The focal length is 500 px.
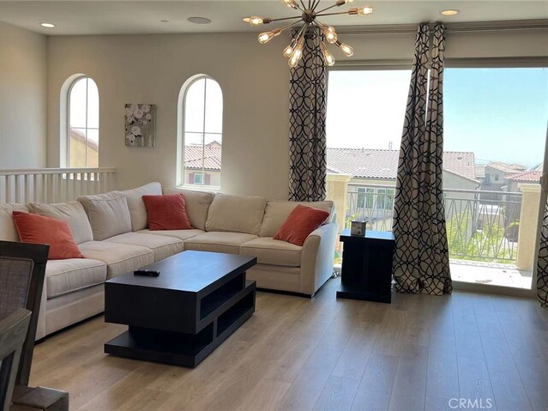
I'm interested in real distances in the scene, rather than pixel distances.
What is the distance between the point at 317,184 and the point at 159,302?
2747 millimetres

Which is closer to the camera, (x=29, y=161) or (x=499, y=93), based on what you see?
(x=499, y=93)

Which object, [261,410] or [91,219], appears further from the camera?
[91,219]

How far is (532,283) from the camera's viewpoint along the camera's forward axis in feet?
16.2

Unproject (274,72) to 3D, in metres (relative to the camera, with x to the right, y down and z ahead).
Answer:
(0.01, -1.48, 5.54)

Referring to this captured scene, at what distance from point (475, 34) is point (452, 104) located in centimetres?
69

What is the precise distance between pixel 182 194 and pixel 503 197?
3473 mm

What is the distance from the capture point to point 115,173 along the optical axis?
247 inches

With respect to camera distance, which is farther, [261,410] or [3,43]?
[3,43]

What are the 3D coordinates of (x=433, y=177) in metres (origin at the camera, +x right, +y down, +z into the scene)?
(1.57, -0.28, 4.91)

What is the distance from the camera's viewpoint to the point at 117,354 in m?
3.11

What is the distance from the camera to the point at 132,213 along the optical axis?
521 centimetres

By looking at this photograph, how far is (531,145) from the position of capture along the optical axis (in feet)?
16.1

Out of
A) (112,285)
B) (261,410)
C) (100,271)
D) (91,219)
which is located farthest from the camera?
(91,219)

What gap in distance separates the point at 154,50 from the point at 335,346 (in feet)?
13.9

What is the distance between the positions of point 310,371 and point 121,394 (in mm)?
1088

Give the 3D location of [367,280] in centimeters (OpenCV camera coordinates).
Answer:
(89, 71, 474)

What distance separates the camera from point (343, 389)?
2786mm

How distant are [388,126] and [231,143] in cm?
178

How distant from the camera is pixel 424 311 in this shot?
433 cm

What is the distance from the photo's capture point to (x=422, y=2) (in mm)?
4247

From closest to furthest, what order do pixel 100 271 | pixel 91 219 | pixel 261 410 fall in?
pixel 261 410 < pixel 100 271 < pixel 91 219

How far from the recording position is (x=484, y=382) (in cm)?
295
